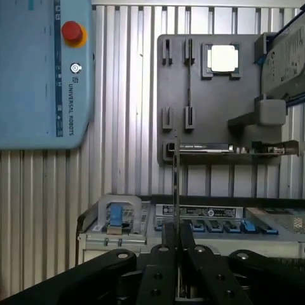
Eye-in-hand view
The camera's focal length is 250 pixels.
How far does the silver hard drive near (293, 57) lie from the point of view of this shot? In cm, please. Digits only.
31.2
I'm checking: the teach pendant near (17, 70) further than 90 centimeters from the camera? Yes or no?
no
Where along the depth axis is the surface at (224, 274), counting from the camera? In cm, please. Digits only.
8.5
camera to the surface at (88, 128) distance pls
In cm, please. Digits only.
42.6
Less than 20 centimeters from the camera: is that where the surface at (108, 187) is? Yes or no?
no
